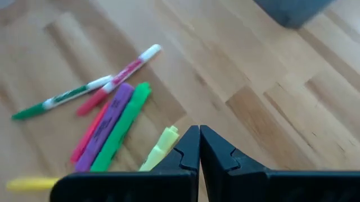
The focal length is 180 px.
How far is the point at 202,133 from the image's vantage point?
0.091 m

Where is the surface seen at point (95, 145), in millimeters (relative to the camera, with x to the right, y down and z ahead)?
(-105, 52, 216)

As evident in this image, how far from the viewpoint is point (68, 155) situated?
0.756 ft

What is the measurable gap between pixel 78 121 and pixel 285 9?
298mm

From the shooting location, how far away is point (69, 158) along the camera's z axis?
0.229 metres

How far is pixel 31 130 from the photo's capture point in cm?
23.9

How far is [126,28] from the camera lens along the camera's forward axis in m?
0.255

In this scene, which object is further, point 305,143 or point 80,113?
point 80,113

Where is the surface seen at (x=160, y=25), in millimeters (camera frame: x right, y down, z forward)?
(-31, -106, 252)

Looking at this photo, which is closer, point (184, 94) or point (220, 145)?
point (220, 145)

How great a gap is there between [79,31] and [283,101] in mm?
291

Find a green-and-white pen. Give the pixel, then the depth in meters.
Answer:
(56, 101), 0.236 meters

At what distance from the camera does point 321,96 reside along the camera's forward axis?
22.1cm

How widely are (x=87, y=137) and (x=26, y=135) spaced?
90 millimetres

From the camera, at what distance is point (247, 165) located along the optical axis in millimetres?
62

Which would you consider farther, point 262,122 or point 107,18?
point 107,18

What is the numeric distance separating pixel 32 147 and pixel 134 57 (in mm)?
176

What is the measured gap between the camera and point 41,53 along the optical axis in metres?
0.258
